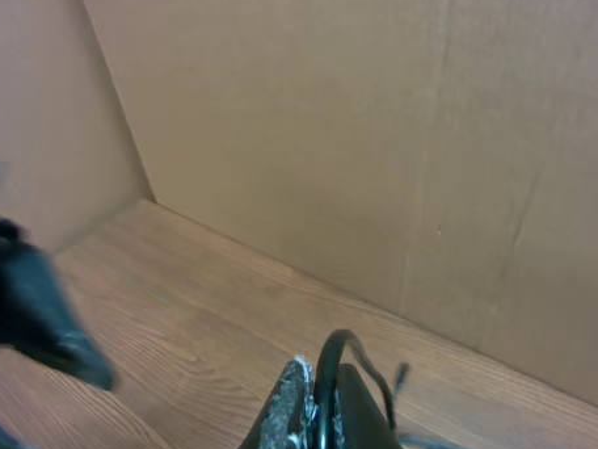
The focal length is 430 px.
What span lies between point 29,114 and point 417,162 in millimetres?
762

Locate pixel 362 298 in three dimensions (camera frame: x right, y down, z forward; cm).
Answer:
(12.3, 14.1, 80.3)

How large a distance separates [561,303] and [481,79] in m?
0.319

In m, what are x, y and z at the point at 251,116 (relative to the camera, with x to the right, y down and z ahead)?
(-0.076, -0.176, 0.703)

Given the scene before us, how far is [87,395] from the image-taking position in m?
0.719

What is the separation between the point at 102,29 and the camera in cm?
81.8

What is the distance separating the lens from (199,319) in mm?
812

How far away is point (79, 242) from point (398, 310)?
2.444 feet

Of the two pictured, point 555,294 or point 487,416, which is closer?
point 555,294

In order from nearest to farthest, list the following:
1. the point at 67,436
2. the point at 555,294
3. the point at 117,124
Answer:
the point at 555,294
the point at 67,436
the point at 117,124

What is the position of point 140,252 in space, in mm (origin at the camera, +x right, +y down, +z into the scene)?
(-348, 63, 973)

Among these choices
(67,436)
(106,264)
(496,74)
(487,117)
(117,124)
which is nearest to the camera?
(496,74)

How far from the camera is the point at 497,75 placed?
16.93 inches

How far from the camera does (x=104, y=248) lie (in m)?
0.998

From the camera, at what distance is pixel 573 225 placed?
470 millimetres

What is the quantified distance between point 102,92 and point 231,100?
0.412 metres

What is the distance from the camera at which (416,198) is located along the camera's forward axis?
23.27 inches

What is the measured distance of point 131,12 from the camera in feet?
2.423

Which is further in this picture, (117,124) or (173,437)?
(117,124)

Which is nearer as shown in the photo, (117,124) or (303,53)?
(303,53)

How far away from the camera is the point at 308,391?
77 millimetres

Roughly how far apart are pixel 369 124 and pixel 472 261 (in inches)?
9.66

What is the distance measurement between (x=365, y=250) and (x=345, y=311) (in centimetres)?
13.8
